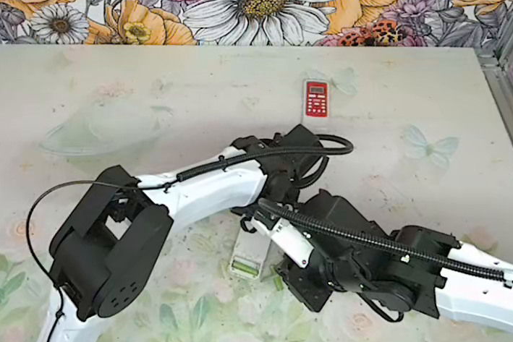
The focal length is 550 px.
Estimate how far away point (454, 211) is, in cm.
99.9
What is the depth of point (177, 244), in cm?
94.5
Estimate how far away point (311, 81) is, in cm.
118.5
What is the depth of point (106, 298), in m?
0.528
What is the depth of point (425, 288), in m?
0.536
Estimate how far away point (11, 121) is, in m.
1.122
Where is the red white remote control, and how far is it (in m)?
(315, 91), 1.153 m
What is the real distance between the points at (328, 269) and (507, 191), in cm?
54.1
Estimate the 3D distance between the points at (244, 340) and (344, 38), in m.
0.700
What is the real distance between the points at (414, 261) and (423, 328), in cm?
37.2
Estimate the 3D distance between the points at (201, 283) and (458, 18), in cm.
80.1
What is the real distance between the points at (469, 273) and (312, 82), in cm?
69.6
